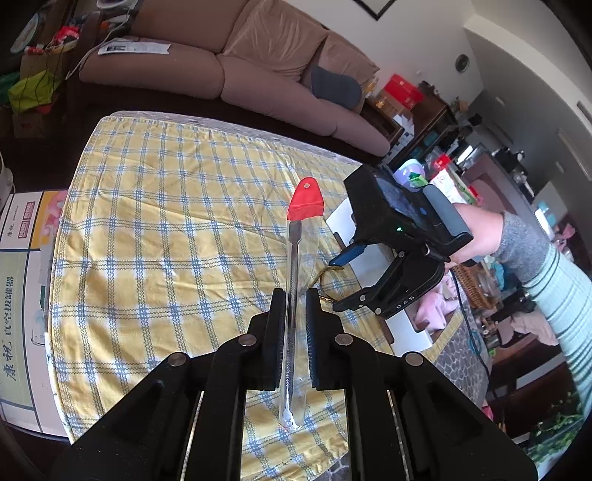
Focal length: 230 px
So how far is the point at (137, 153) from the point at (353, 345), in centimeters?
Around 33.2 cm, point to point.

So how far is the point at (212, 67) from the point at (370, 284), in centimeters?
Around 95.3 cm, point to point.

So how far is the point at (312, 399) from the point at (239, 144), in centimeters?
Around 40.2 cm, point to point.

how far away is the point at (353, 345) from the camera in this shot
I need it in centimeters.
Depth: 7.8 cm.

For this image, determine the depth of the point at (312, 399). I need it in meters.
Maybe 0.184 m.

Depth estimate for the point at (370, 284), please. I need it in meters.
Its depth is about 0.313 m.

